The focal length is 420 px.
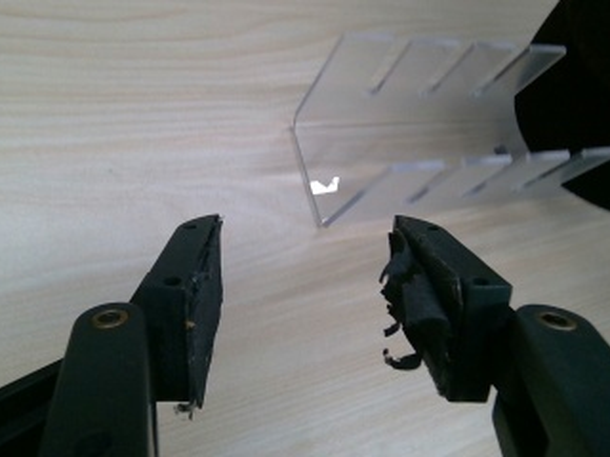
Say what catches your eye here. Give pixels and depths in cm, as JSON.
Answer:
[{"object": "rack", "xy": [401, 143], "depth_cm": 26.6}]

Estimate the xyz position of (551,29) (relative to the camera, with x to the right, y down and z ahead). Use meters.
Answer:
(0.136, -0.111, 0.240)

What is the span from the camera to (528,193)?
11.26 inches

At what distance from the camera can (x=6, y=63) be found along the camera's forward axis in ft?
0.620

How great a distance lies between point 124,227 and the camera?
0.183 m

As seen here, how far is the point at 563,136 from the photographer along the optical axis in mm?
249

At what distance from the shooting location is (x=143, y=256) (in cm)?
18.3

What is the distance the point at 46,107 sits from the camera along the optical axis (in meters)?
0.189

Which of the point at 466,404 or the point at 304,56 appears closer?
the point at 466,404

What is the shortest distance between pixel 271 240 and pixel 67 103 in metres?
0.121

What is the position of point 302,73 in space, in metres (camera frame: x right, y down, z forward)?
(-0.002, -0.096, 0.257)

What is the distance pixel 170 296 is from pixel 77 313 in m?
0.118

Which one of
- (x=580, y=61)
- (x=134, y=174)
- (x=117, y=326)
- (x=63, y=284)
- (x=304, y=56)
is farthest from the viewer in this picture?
(x=304, y=56)

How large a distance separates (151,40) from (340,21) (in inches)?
5.21

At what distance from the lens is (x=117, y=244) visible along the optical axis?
180 mm

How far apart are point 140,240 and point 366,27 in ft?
0.726

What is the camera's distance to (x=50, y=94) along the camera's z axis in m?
0.192

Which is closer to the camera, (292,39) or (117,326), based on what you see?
(117,326)
